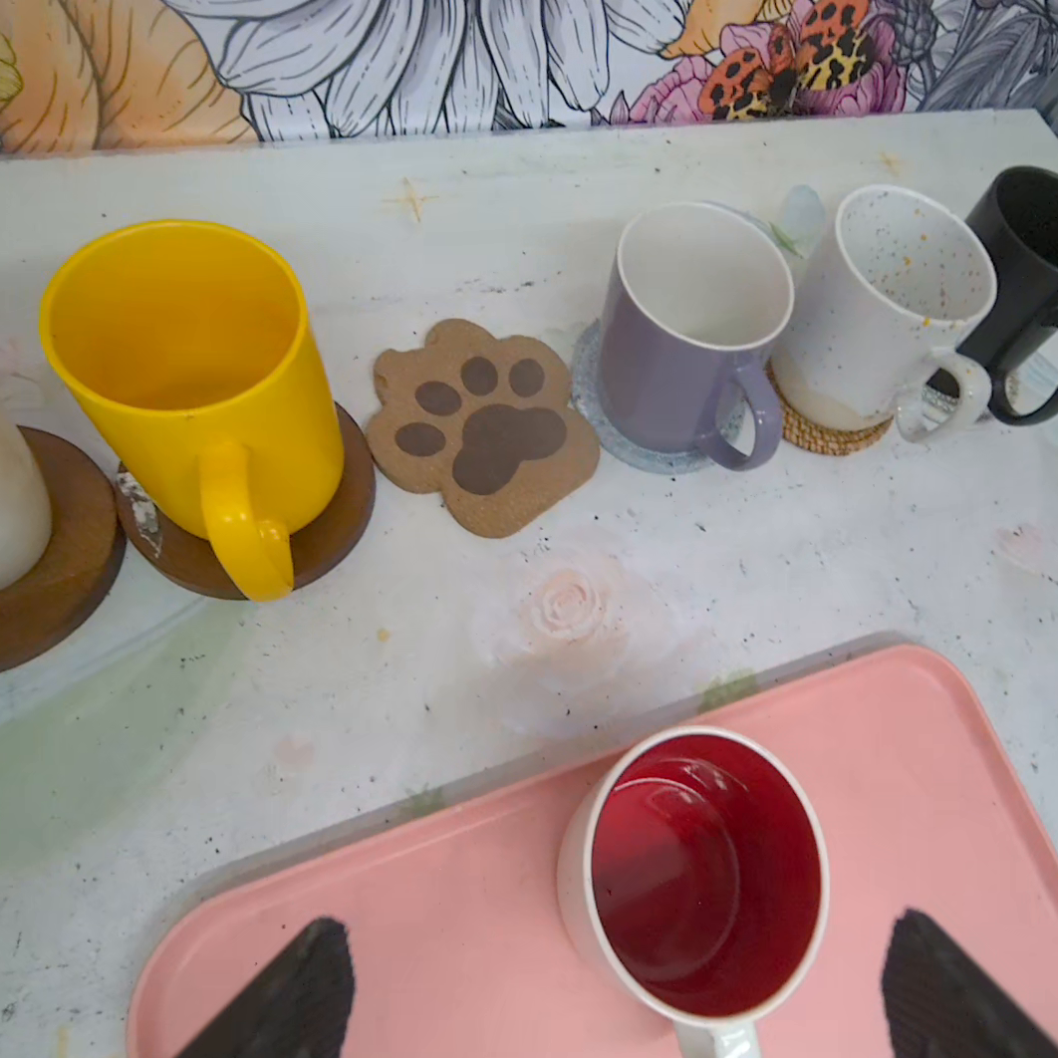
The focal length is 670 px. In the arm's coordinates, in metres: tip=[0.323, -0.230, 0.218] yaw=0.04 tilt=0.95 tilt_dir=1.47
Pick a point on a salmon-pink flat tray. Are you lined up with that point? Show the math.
Salmon-pink flat tray: pixel (434, 996)
Going straight down, the gripper lands at: (518, 952)
Gap right in the image ≈ -0.031 m
Gap up in the image ≈ -0.014 m
Image right, in the arm's axes = (cos(yaw), sin(yaw)) = (cos(0.04), sin(0.04)) = (0.999, 0.040)
Image up, in the arm's axes = (-sin(yaw), cos(yaw)) = (-0.040, 0.999)
Move = gap right × image right + gap up × image up = -0.031 × (0.999, 0.040) + (-0.014) × (-0.040, 0.999) = (-0.030, -0.015) m
Goal = tip + move = (0.323, -0.230) + (-0.030, -0.015) = (0.293, -0.245) m
Distance to move = √((-0.030)² + (-0.015)²) = 0.034 m
Lined up (within 0.02 m)? 0.034 ≥ 0.02, so no
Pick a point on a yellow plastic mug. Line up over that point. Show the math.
Yellow plastic mug: pixel (188, 363)
Going straight down, the gripper lands at: (518, 952)
Gap right in the image ≈ -0.157 m
Gap up in the image ≈ 0.212 m
Image right, in the arm's axes = (cos(yaw), sin(yaw)) = (cos(0.04), sin(0.04)) = (0.999, 0.040)
Image up, in the arm's axes = (-sin(yaw), cos(yaw)) = (-0.040, 0.999)
Move = gap right × image right + gap up × image up = -0.157 × (0.999, 0.040) + 0.212 × (-0.040, 0.999) = (-0.165, 0.206) m
Goal = tip + move = (0.323, -0.230) + (-0.165, 0.206) = (0.158, -0.024) m
Distance to move = √((-0.165)² + 0.206²) = 0.264 m
Already lined up (within 0.02 m)? 0.264 ≥ 0.02, so no
